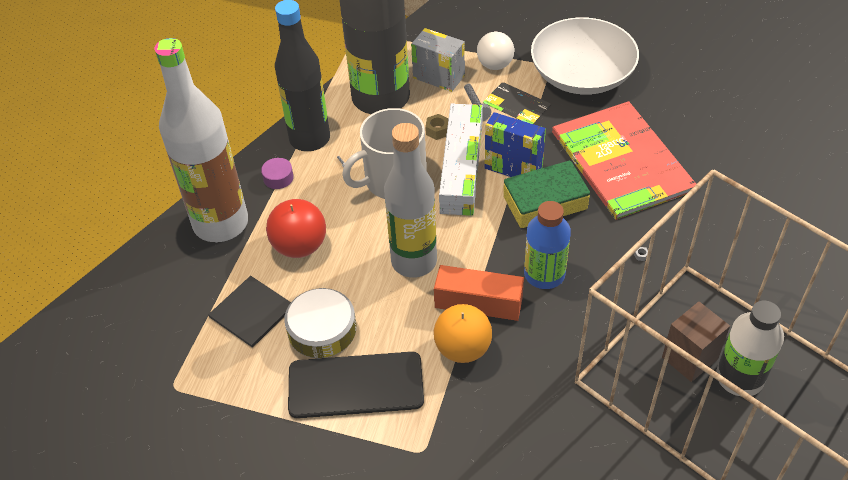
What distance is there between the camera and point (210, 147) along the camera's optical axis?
1.20 metres

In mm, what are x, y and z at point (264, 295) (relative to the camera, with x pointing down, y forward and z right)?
(70, 1255, -201)

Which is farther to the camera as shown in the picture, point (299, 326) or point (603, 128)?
point (603, 128)

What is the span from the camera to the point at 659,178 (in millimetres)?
1351

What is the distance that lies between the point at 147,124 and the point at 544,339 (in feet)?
5.16

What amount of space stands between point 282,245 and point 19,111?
5.117 feet

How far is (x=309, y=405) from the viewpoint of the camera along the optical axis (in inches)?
45.31

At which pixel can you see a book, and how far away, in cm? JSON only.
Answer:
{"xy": [623, 160], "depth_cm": 137.4}

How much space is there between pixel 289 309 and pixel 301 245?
0.09m

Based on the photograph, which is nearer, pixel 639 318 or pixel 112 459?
pixel 112 459

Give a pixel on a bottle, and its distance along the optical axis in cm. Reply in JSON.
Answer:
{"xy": [410, 207], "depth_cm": 116.6}

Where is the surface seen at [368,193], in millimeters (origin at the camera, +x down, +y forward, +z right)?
(-64, 1366, -76)

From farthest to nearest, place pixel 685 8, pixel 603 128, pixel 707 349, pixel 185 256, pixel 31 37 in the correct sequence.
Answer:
pixel 31 37 > pixel 685 8 > pixel 603 128 > pixel 185 256 > pixel 707 349

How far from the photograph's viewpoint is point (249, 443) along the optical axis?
3.715 ft

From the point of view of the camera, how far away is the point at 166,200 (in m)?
2.31

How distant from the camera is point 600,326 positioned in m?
1.22

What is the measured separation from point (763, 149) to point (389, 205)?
56.5 centimetres

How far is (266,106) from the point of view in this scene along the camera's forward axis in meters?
2.50

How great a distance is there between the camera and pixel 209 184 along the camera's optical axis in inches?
48.66
